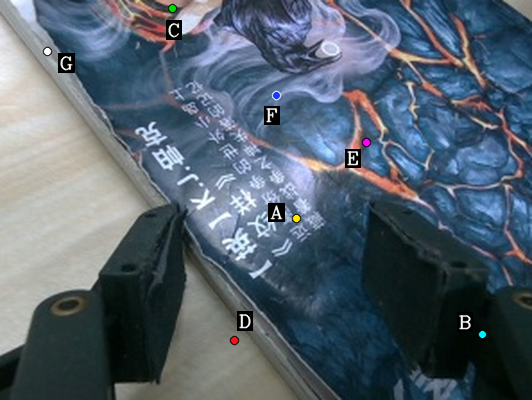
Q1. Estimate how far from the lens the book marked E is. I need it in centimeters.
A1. 12.0 cm

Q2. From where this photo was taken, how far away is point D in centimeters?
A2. 10.2 cm

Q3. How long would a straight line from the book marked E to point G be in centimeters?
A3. 10.5 cm

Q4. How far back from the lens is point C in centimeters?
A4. 13.9 cm

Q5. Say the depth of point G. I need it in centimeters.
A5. 12.1 cm

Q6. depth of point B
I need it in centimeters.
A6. 6.4 cm

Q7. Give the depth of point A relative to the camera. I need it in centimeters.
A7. 10.0 cm

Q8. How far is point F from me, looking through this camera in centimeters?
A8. 12.3 cm

